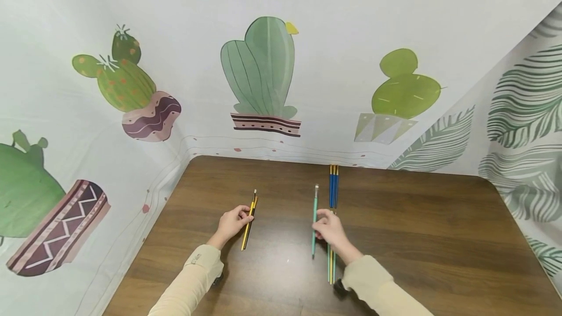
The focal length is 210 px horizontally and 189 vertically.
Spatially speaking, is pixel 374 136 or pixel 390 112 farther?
pixel 374 136

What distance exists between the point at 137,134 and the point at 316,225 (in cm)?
50.9

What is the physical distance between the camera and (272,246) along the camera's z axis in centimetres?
54.8

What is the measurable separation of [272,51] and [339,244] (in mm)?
447

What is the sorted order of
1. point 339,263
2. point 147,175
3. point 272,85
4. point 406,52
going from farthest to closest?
point 147,175 → point 339,263 → point 272,85 → point 406,52

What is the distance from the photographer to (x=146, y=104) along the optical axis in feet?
1.57

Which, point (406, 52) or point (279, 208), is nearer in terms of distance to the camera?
point (406, 52)

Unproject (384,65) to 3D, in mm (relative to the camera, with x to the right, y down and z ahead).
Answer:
(183, -183, 369)

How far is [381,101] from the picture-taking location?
1.444ft

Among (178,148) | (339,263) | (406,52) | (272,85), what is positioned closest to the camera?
(406,52)

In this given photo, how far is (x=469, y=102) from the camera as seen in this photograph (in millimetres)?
419

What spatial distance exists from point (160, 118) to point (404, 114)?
59.5cm

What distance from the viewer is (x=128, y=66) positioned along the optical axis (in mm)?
405

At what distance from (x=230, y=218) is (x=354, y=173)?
1.416 ft

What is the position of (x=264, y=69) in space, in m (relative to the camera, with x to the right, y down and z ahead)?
(-0.035, -0.199, 0.418)

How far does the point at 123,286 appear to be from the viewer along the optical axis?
1.663ft

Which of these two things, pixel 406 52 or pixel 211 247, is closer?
pixel 406 52

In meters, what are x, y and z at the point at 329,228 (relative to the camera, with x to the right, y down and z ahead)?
(0.106, 0.176, 0.464)

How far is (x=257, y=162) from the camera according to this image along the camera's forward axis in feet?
2.47

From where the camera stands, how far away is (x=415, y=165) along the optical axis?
2.131ft

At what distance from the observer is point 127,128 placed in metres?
0.50

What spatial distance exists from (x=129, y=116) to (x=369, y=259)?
620 millimetres

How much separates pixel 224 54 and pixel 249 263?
21.22 inches
